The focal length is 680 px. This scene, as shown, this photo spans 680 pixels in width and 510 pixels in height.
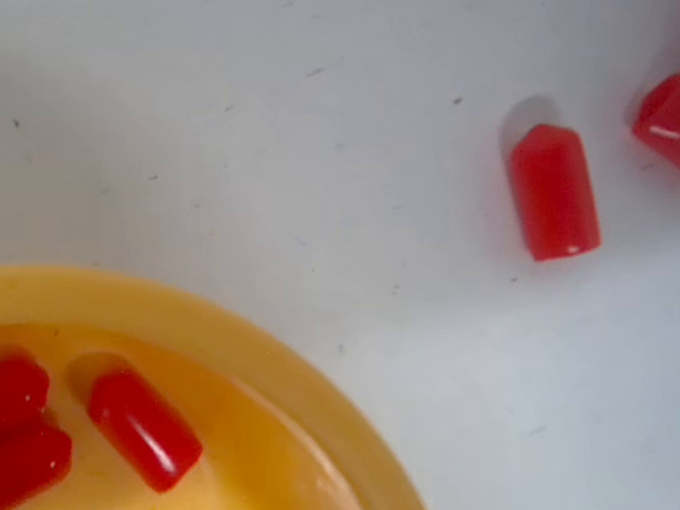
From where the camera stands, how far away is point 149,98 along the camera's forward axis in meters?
0.130

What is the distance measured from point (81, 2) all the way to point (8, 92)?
21 millimetres

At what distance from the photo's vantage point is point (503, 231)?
154mm

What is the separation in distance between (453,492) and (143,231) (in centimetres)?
8.1

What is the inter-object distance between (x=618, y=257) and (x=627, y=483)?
0.145ft

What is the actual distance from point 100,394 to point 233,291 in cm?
3.3

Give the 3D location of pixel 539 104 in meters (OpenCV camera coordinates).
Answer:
(0.035, -0.026, 0.157)

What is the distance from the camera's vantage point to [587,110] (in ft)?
0.525

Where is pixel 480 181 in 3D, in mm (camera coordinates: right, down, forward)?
(25, -12, 152)

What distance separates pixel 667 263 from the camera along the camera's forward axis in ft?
0.544

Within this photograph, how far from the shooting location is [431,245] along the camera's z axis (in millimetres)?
149

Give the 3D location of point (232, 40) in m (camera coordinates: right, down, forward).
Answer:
(-0.021, -0.038, 0.135)

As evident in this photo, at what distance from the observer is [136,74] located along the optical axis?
0.129 m

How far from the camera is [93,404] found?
0.121 meters

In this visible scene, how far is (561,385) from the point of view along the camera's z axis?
15.8 cm

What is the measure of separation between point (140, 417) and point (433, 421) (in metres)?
0.061

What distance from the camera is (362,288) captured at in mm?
144

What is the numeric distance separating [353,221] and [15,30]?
73 mm
